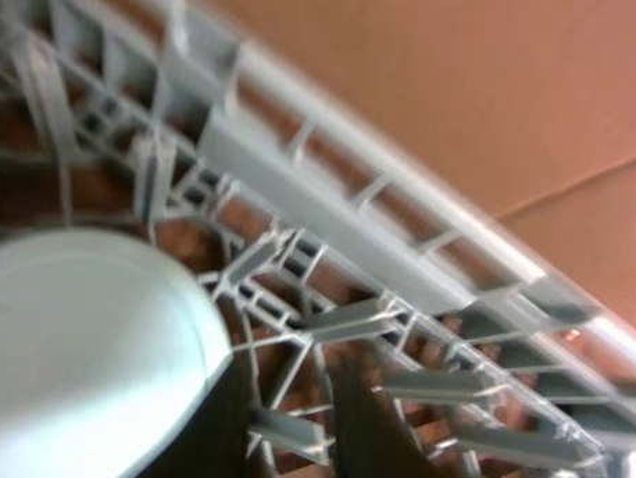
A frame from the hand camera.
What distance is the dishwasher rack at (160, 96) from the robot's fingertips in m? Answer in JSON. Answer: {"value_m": 0.176}
